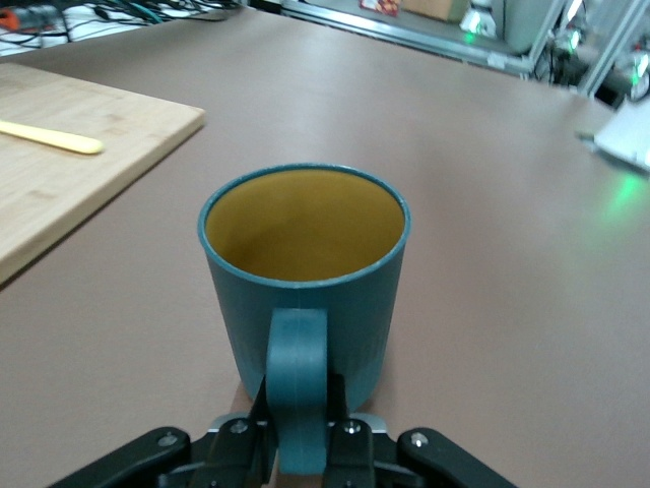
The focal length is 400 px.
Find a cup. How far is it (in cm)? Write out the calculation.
Location: (303, 239)
Edge pixels: (286, 165), (357, 407)
Span in pixels = sqrt((357 - 286)^2 + (407 - 165)^2) = 252 px
Physical span: about 11.6 cm
Distance = focal length * physical span / span in pixels = 400 * 11.6 / 252 = 18.4 cm
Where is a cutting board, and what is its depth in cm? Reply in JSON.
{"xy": [53, 187], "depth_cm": 28.7}
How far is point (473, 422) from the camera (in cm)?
21.9
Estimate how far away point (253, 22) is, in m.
1.101
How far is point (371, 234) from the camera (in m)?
0.184
